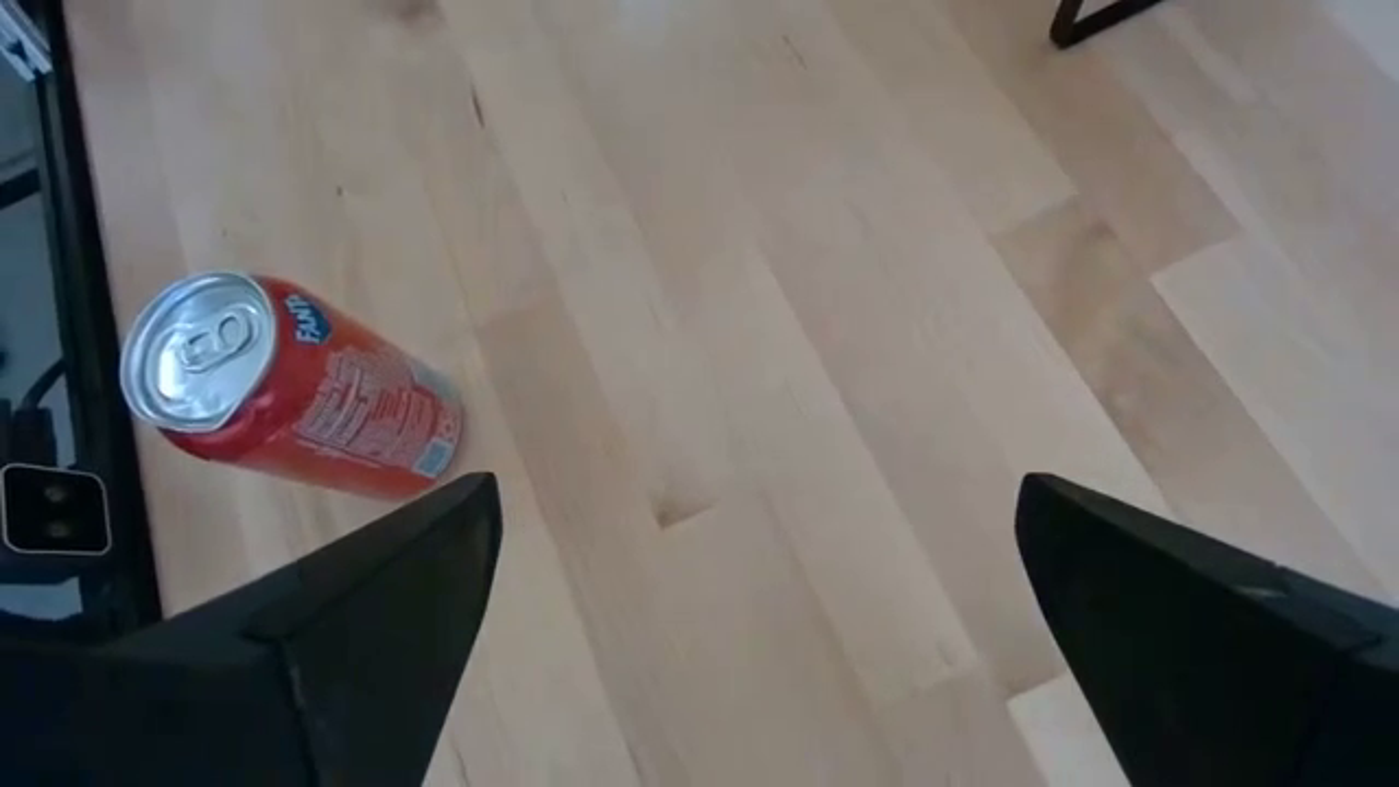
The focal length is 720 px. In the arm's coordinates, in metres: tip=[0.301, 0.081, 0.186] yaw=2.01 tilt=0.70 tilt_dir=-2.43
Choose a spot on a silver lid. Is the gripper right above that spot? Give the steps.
Silver lid: at (202, 339)
Going straight down, the gripper lands at: (831, 583)
Offset right in the image ≈ -0.187 m
Offset up in the image ≈ 0.069 m
Image right, in the arm's axes = (cos(yaw), sin(yaw)) = (cos(2.01), sin(2.01)) = (-0.425, 0.905)
Image up, in the arm's axes = (-sin(yaw), cos(yaw)) = (-0.905, -0.425)
Move = offset right * image right + offset up * image up = -0.187 * (-0.425, 0.905) + 0.069 * (-0.905, -0.425) = (0.017, -0.199) m
Goal = tip + move = (0.301, 0.081) + (0.017, -0.199) = (0.318, -0.118) m
Length of the move = sqrt(0.017^2 + (-0.199)^2) = 0.200 m
Lined up (within 0.02 m)? 0.200 >= 0.02, so no
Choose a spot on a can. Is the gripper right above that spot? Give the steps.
Can: at (269, 383)
Going straight down, the gripper lands at: (831, 583)
Offset right in the image ≈ -0.163 m
Offset up in the image ≈ 0.055 m
Image right, in the arm's axes = (cos(yaw), sin(yaw)) = (cos(2.01), sin(2.01)) = (-0.425, 0.905)
Image up, in the arm's axes = (-sin(yaw), cos(yaw)) = (-0.905, -0.425)
Move = offset right * image right + offset up * image up = -0.163 * (-0.425, 0.905) + 0.055 * (-0.905, -0.425) = (0.020, -0.171) m
Goal = tip + move = (0.301, 0.081) + (0.020, -0.171) = (0.321, -0.090) m
Length of the move = sqrt(0.020^2 + (-0.171)^2) = 0.172 m
Lined up (within 0.02 m)? 0.172 >= 0.02, so no
